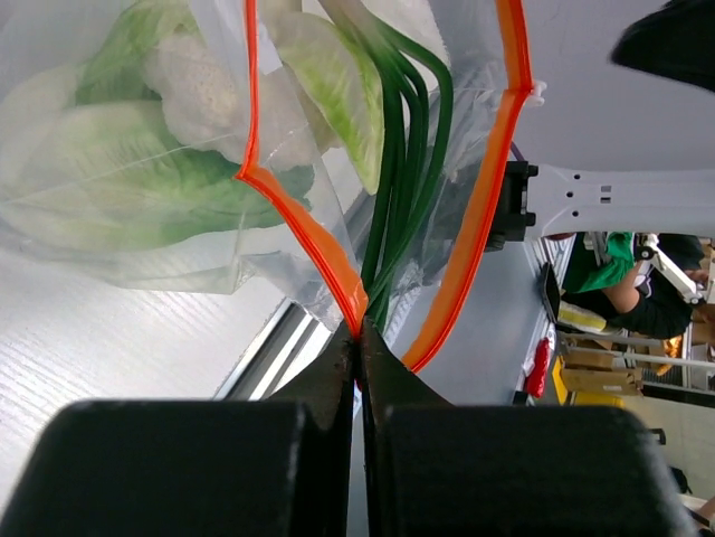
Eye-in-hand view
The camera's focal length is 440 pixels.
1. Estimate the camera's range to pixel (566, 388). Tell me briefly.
The estimated depth of pixel (566, 388) from the camera is 410.3 centimetres.
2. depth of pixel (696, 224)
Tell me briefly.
Pixel (696, 224) appears at a camera distance of 36.1 centimetres.
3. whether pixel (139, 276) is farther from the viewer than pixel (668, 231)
no
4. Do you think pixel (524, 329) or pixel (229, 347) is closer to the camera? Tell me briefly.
For pixel (524, 329) versus pixel (229, 347), closer to the camera is pixel (229, 347).
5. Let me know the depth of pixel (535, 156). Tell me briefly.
The z-distance from the camera to pixel (535, 156) is 73.6 centimetres.
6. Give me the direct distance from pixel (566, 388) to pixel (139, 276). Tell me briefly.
Taking depth into account, pixel (566, 388) and pixel (139, 276) are 453.3 centimetres apart.
